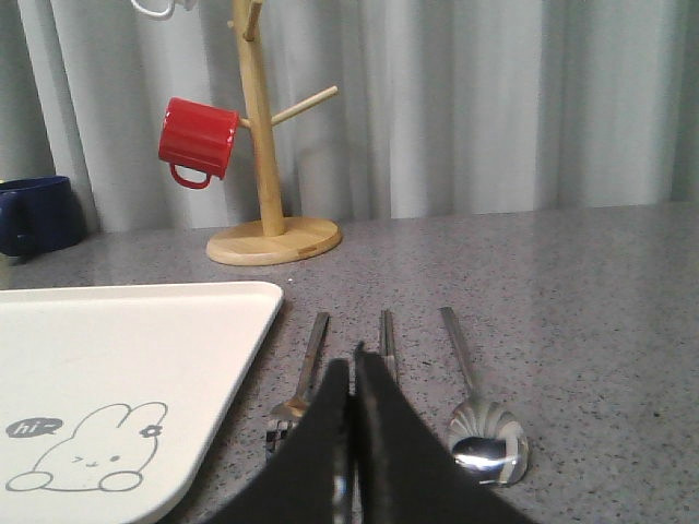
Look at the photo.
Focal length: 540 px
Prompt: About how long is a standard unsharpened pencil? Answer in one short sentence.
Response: A standard unsharpened pencil is about 19 centimetres long.

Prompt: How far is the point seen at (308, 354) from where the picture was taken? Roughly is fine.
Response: I'd say 358 millimetres.

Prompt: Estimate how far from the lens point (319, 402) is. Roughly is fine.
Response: Point (319, 402) sits about 92 millimetres away.

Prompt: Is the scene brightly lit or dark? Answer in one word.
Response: Bright

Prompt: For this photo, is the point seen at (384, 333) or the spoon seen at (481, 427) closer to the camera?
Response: the spoon

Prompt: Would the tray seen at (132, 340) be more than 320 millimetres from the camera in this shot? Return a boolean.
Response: true

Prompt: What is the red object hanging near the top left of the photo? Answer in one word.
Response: Mug

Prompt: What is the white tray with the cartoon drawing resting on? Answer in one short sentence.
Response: The white tray is resting on a grey speckled surface.

